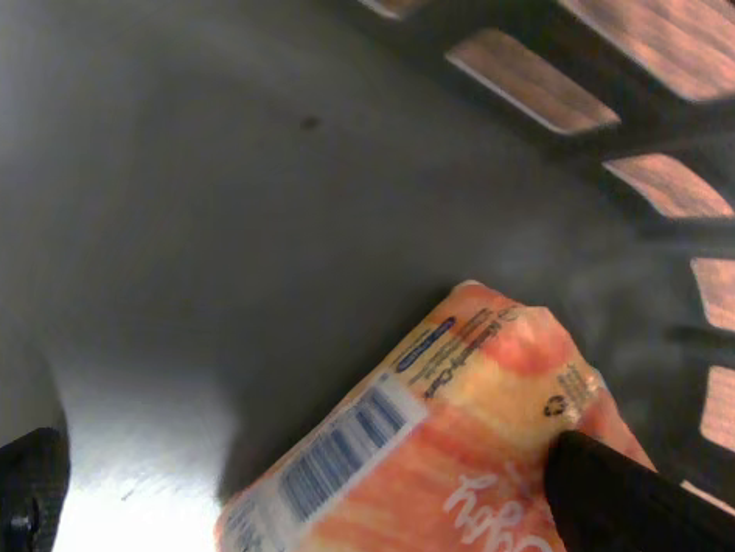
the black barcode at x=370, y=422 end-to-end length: 0.026 m
